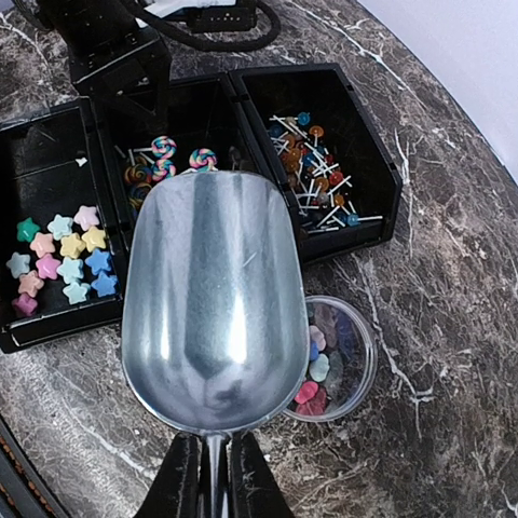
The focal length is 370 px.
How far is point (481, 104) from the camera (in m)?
0.437
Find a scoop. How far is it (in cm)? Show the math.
Pixel: (216, 328)
Edge pixels: (122, 344), (307, 344)
Size in pixels = 307 - 122 = 185 px
Actual size: about 5.5 cm
Distance = focal length * actual size / size in pixels = 370 * 5.5 / 185 = 11.0 cm
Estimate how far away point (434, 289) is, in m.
0.357
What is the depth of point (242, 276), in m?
0.114
